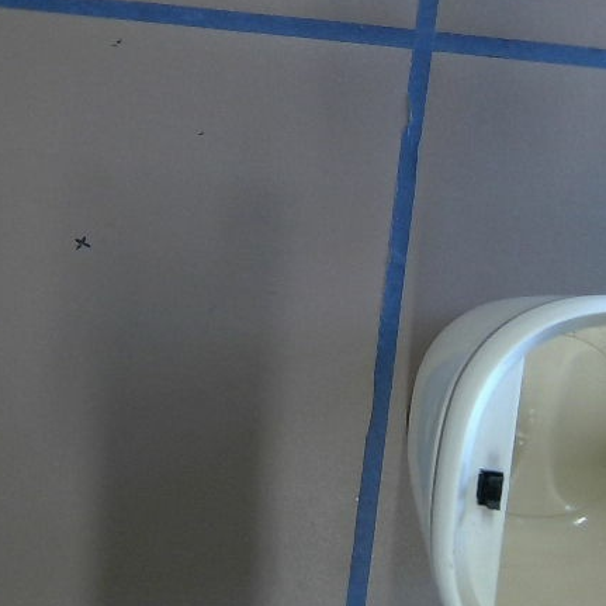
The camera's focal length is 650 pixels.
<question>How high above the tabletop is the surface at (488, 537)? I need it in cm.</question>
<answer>Around 13.1 centimeters.</answer>
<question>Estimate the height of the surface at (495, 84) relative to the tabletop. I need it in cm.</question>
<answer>Around 0.0 centimeters.</answer>
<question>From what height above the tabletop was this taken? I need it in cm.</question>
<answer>Around 34.2 centimeters.</answer>
